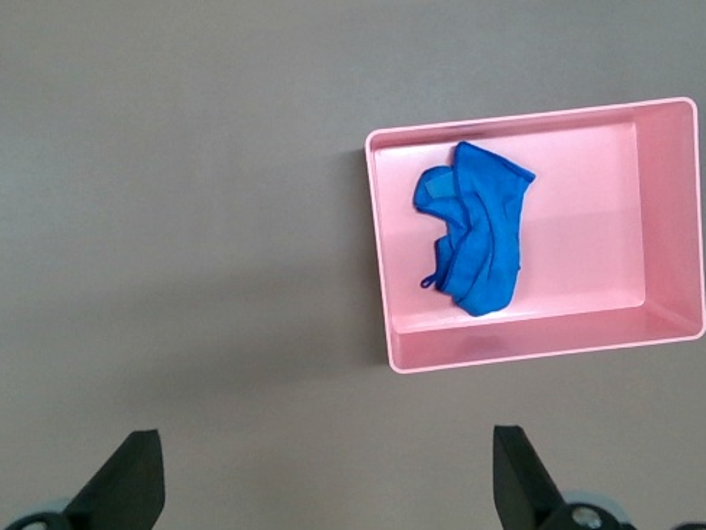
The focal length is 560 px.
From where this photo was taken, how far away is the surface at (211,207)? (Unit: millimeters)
About 642 millimeters.
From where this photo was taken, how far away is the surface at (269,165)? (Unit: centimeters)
Maybe 63.2 centimeters.
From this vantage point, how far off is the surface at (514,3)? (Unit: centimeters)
It's 59.6 centimeters away.
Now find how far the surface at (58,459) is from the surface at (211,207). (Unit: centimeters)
I'd say 36.6 centimeters.
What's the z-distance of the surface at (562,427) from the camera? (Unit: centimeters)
Somewhere near 68.2 centimeters.
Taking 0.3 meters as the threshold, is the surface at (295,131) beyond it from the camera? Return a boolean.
true
